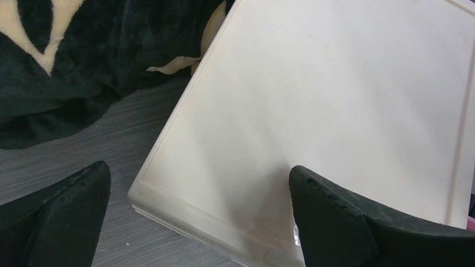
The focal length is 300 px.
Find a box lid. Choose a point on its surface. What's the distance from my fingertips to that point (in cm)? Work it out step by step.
Where the fingertips would meet: at (197, 170), depth ≈ 14.9 cm
Box lid: at (338, 91), depth ≈ 17.1 cm
Forward = object depth − fingertip depth = 17.1 − 14.9 = 2.2 cm
Right of the fingertips ≈ 8.0 cm
Down from the fingertips ≈ -4.3 cm
Distance = √(forward² + right² + down²) = √(2.2² + 8.0² + (-4.3)²) = 9.3 cm
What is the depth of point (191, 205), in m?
0.136
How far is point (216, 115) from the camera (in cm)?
15.1
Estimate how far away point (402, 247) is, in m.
0.064
